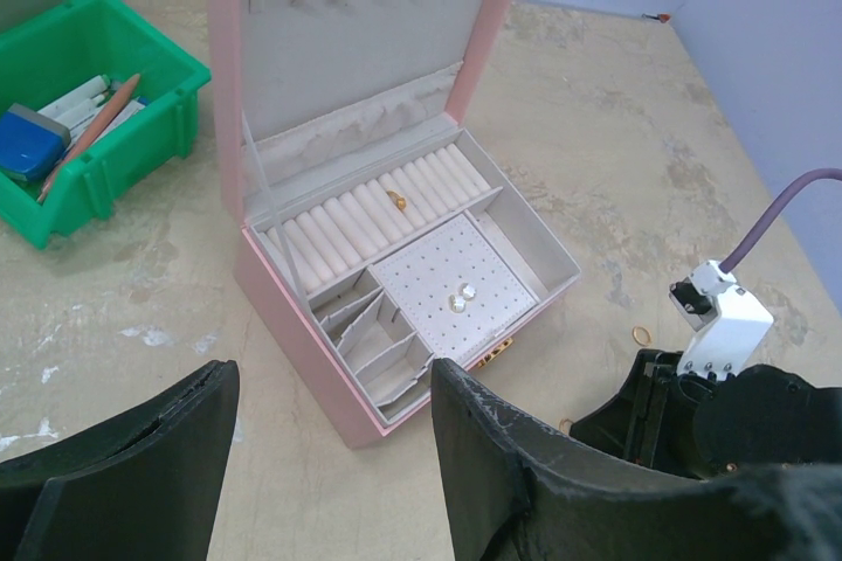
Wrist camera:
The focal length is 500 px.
How far forward until the jaws are level with the box lid seen at (339, 69)? Tell me briefly. Answer: 24.0 cm along the approach axis.
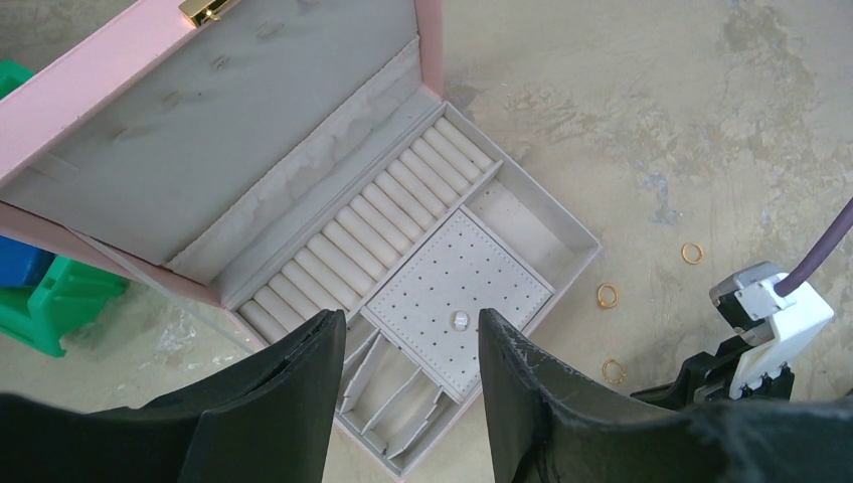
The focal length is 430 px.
How far forward until the jaws are level with the box seen at (262, 173)? Tell me briefly. Answer: 12.9 cm along the approach axis.
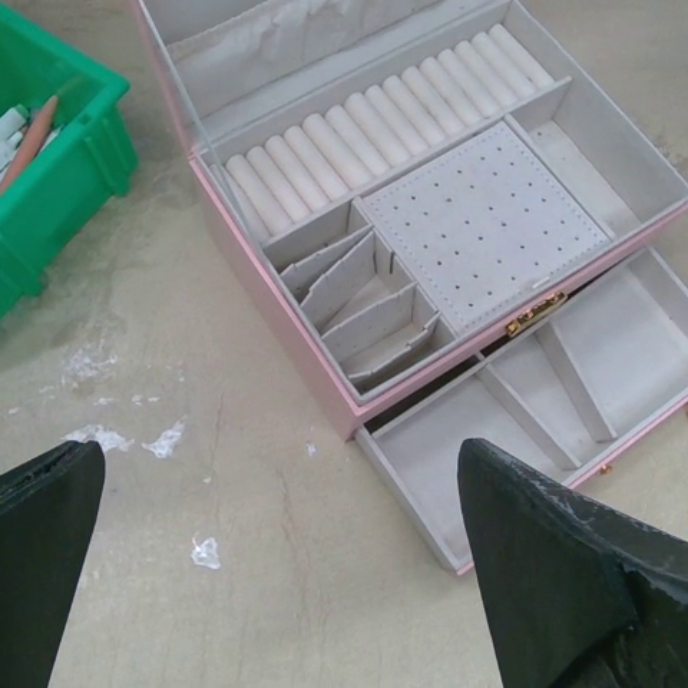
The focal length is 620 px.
How far forward until the jaws are level with the pink jewelry box seen at (442, 194)? Tell me briefly. Answer: 21.4 cm along the approach axis.
